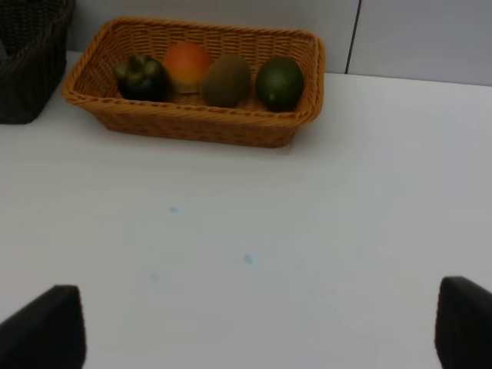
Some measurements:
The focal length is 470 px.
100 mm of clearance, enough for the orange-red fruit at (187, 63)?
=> Yes.
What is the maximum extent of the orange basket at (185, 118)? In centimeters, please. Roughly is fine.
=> Estimated 30 cm.
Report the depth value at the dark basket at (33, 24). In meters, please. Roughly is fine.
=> Depth: 0.68 m.
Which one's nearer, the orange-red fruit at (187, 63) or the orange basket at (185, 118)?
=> The orange basket sits closer.
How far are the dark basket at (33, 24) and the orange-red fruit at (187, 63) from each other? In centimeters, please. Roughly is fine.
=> Close to 25 cm.
